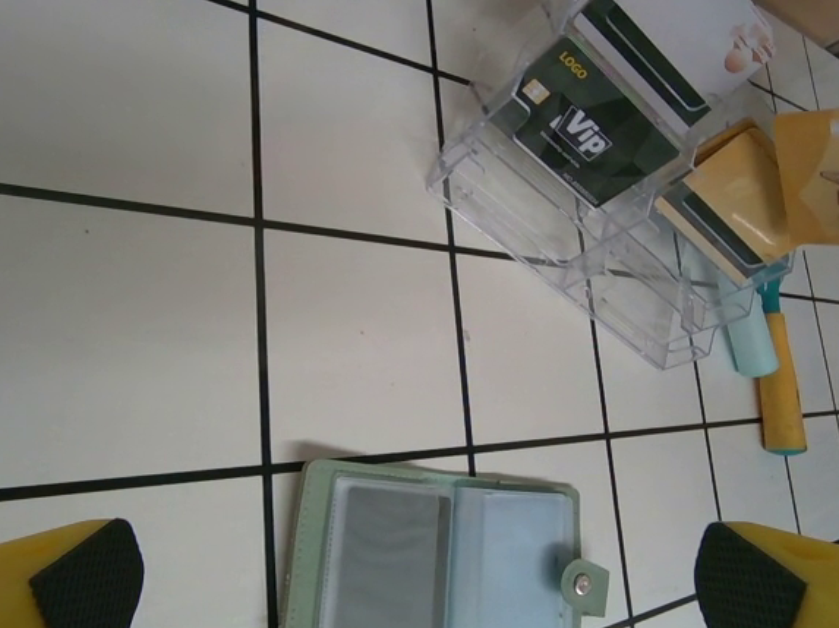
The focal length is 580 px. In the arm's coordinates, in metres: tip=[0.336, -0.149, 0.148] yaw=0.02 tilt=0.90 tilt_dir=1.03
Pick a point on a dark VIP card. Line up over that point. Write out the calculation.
Dark VIP card: pixel (567, 114)
Going straight down, the gripper lands at: (199, 515)
Offset right in the image ≈ 0.140 m
Offset up in the image ≈ 0.184 m
Image right, in the arm's axes = (cos(yaw), sin(yaw)) = (cos(0.02), sin(0.02)) = (1.000, 0.020)
Image up, in the arm's axes = (-sin(yaw), cos(yaw)) = (-0.020, 1.000)
Move = offset right × image right + offset up × image up = 0.140 × (1.000, 0.020) + 0.184 × (-0.020, 1.000) = (0.136, 0.187) m
Goal = tip + move = (0.336, -0.149) + (0.136, 0.187) = (0.472, 0.038) m
Length of the move = √(0.136² + 0.187²) = 0.231 m
Already lined up (within 0.02 m)? 0.231 ≥ 0.02, so no
